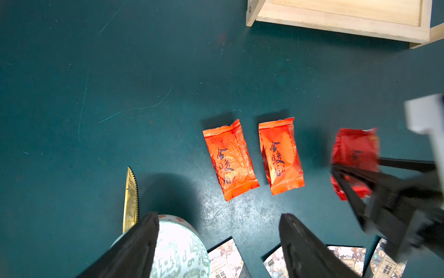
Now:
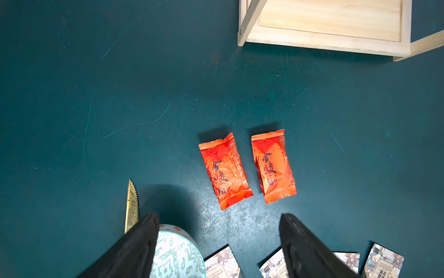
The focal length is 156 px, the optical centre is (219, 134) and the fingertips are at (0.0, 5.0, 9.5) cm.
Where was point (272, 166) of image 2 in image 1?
[280, 156]
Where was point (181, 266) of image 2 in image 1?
[183, 258]
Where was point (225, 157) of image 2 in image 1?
[231, 145]
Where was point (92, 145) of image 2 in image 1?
[88, 130]
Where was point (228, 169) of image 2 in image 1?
[234, 158]
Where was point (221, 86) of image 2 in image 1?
[228, 69]
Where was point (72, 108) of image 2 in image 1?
[65, 89]
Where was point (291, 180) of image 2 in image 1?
[300, 171]
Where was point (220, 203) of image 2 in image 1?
[225, 193]
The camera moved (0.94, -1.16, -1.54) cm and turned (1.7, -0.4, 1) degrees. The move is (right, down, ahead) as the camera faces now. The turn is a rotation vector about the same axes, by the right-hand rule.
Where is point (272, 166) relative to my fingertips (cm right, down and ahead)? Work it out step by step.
In image 1: (280, 156)
Lens distortion: small
Corrected for the turn = (280, 156) rotated by (-1.7, 0.4, -1) degrees = (282, 160)
Shift in x = 282 - 272 = 10 px
Pixels from centre = 282 - 219 = 63 px
Depth = (focal length * move right - pixels from centre * move ahead) / shift = (156 * 0.94 - 63 * (-1.54)) / 10 = (146.64 - (-97.02)) / 10 = 243.66 / 10 = 24.4 cm
Right of the camera ≈ 8.3 cm
Down from the camera ≈ 4.7 cm
From the fingertips = (right, down, depth) - fingertips = (8.3, 4.7, 24.4) - (0.0, 5.0, 9.5) = (8.3, -0.3, 14.9) cm
Between the fingers? no
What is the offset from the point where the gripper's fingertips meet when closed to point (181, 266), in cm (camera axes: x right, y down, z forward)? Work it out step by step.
In image 1: (183, 258)
Lens distortion: small
Corrected for the turn = (183, 258) rotated by (-1.7, 0.4, -1) degrees = (186, 266)
Shift in x = 186 - 181 = 5 px, too small to triangulate
Depth by eye ≈ 23.2 cm
Right of the camera ≈ -5.6 cm
Down from the camera ≈ 18.4 cm
From the fingertips = (right, down, depth) - fingertips = (-5.6, 18.4, 23.2) - (0.0, 5.0, 9.5) = (-5.6, 13.4, 13.7) cm
Between the fingers? no
